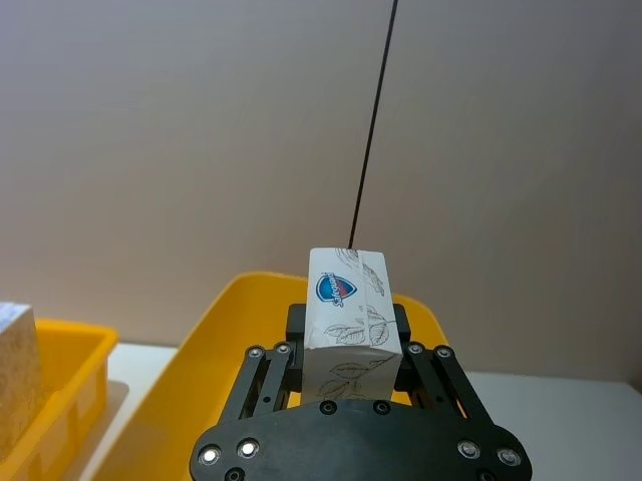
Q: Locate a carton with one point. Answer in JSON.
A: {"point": [348, 312]}
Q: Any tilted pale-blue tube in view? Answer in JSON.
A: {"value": false}
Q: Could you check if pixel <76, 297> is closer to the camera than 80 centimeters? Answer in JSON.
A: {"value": true}
